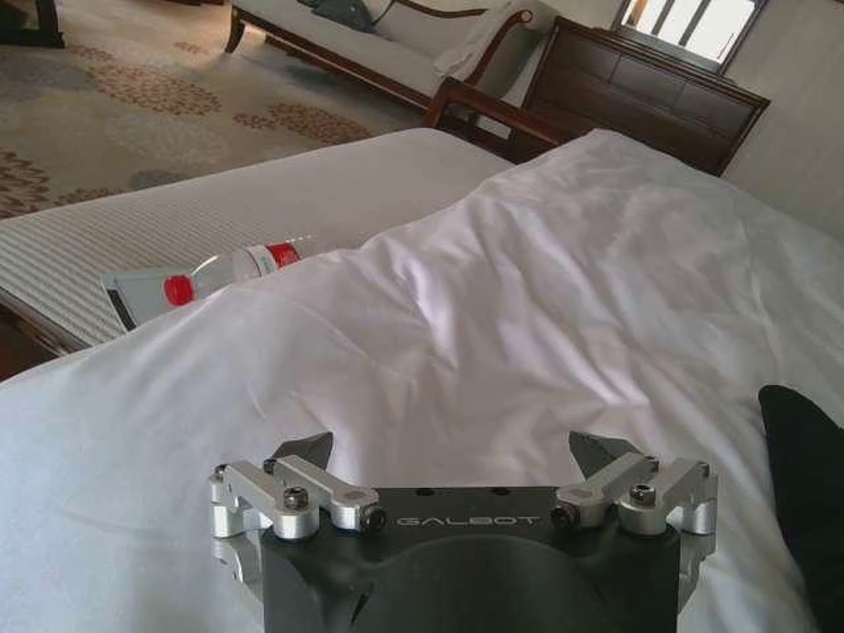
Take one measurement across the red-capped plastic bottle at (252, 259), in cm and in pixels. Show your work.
Actual span ≈ 18.9 cm
Opposite edges: (165, 292), (311, 238)
Apparent span = √((311 - 165)² + (292 - 238)²) = 156 px
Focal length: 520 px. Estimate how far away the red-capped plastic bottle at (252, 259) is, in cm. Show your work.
Depth = focal length · actual span / apparent span = 520 · 18.9 / 156 = 63.0 cm
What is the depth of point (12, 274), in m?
0.53
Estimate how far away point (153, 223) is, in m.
0.70
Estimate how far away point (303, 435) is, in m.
0.25
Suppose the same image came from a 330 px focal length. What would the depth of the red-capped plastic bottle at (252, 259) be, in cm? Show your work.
Depth = focal length · actual span / apparent span = 330 · 18.9 / 156 = 40.0 cm
